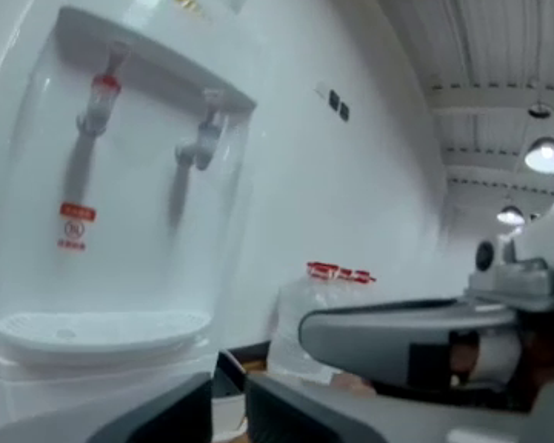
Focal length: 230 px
What's the camera depth reading for the taps at (x=97, y=114)? Give it in m. Answer: 0.142 m
depth of the spot at pixel (x=259, y=328)
Give it in m. Answer: 0.922 m
From the camera, how far is the spot at pixel (x=343, y=111)? Give it in m. Answer: 1.286 m
What distance is the spot at pixel (x=317, y=405) from the camera at? Give it in m. Answer: 0.068 m
Out of the spot at pixel (x=126, y=260) and the spot at pixel (x=20, y=143), which is closer in? Answer: The spot at pixel (x=20, y=143)
how much deeper in the frame is the spot at pixel (x=259, y=286) than the spot at pixel (x=51, y=136)
Give it in m. Answer: 0.767 m
